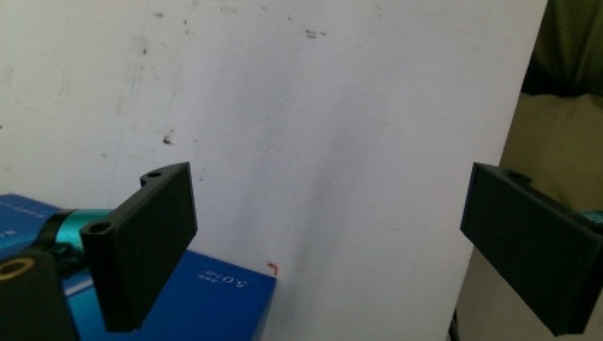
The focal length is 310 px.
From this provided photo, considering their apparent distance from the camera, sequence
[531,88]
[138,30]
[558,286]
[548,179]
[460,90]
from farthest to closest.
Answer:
1. [531,88]
2. [548,179]
3. [138,30]
4. [460,90]
5. [558,286]

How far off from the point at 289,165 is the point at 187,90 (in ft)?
0.34

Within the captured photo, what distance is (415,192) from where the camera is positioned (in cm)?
23.8

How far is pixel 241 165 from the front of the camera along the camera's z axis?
9.79 inches

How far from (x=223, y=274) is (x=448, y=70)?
229 millimetres

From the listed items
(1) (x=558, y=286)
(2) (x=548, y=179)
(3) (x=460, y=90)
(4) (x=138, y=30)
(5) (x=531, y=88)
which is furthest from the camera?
(5) (x=531, y=88)

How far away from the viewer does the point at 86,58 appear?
0.26 meters

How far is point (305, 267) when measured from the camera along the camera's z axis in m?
0.25

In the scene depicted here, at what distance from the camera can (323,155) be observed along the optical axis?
0.795 ft

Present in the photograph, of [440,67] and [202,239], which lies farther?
[202,239]

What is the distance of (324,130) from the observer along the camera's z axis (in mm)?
241

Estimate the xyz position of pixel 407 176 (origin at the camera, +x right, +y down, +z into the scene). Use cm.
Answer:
(8.2, 0.5, 23.8)

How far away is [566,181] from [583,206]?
0.104ft

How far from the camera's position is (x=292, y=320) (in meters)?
0.25

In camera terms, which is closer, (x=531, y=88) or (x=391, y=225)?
(x=391, y=225)

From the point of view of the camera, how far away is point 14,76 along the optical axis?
0.863 feet

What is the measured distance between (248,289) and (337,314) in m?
0.08

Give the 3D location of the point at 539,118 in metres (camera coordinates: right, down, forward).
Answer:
(0.267, -0.059, 0.344)

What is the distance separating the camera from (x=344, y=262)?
246mm

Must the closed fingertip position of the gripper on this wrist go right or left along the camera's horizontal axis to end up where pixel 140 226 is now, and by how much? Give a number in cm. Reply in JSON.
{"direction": "left", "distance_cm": 4.6}

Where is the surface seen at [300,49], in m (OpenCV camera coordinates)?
(-0.001, -0.095, 0.239)

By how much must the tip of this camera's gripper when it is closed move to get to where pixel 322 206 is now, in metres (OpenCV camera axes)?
(0.007, 0.021, 0.131)

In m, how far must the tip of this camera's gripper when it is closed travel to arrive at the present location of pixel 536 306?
0.07

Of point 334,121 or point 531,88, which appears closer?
point 334,121

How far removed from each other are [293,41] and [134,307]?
21.9 centimetres

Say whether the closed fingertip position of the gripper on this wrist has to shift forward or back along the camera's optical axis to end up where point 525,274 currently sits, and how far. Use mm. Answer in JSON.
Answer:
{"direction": "back", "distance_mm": 35}

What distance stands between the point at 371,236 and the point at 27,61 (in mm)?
323
